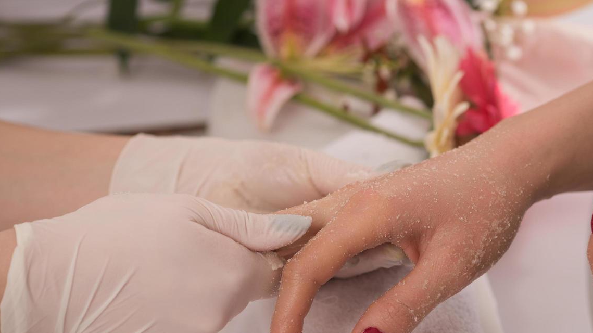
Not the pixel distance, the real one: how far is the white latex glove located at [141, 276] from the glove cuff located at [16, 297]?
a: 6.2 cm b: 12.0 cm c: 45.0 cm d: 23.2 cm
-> a: 6.2 cm
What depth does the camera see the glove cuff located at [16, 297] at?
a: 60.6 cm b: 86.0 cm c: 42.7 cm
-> c: 42.7 cm
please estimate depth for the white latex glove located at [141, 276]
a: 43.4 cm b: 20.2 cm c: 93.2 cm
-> a: 43.4 cm
